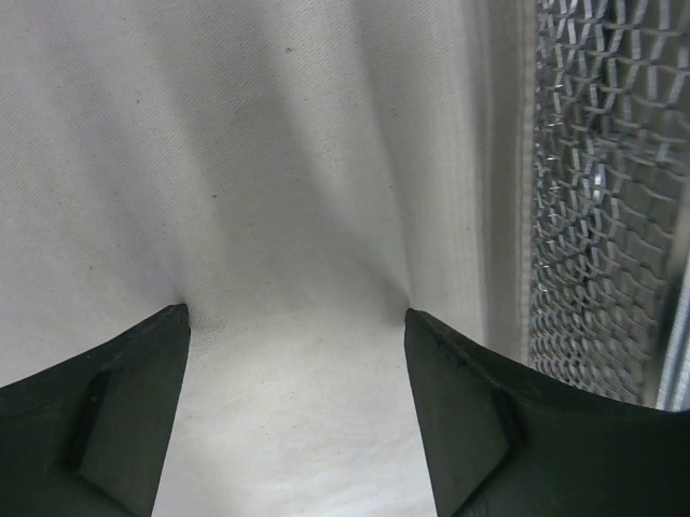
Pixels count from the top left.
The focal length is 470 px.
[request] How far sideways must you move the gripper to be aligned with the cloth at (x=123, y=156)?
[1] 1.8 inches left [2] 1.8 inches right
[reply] 1
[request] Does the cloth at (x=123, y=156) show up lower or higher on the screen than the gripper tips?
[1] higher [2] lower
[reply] 1
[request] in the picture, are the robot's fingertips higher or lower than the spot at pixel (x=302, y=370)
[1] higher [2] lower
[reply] 1
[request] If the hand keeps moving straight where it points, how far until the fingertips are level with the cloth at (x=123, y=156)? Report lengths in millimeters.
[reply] 17 millimeters.
